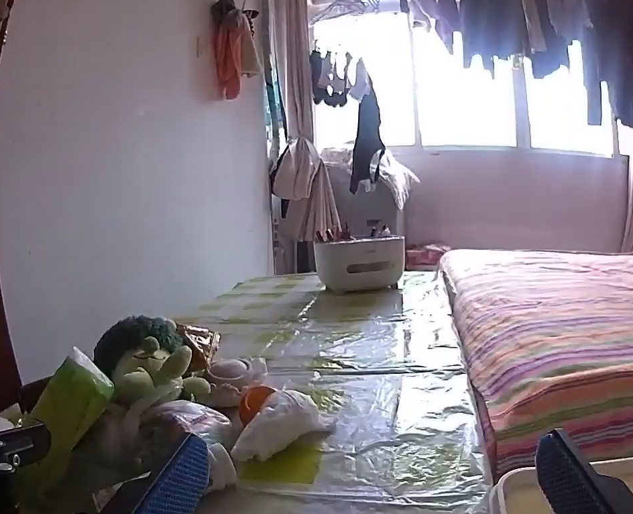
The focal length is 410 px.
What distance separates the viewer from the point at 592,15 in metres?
1.81

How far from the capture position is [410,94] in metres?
2.75

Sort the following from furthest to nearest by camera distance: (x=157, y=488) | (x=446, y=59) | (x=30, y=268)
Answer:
(x=446, y=59)
(x=30, y=268)
(x=157, y=488)

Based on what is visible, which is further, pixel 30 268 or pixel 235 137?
pixel 235 137

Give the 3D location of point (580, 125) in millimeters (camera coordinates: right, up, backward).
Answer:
(1865, 1053, -2477)

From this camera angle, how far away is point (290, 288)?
3.388ft

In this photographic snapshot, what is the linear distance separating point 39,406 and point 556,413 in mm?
459

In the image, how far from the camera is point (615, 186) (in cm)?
241.0

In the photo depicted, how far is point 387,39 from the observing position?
2.71m

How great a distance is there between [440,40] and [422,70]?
0.36 metres

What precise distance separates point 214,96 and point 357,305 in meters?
1.03

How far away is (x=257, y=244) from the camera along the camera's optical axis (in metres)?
1.79

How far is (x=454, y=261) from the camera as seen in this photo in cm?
140.8

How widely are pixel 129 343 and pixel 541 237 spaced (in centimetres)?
287.1

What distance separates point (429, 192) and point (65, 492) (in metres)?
2.79

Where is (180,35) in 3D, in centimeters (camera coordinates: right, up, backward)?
(-45.3, 72.6, -115.0)

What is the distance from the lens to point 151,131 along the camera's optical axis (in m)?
1.05

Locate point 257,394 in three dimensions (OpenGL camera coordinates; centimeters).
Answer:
(-5.4, -11.8, -34.4)

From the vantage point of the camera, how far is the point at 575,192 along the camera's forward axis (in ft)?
8.24

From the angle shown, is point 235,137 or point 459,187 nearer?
point 235,137

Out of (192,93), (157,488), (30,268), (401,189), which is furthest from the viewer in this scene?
(401,189)

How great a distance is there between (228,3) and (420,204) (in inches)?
75.36

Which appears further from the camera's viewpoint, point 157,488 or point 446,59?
point 446,59
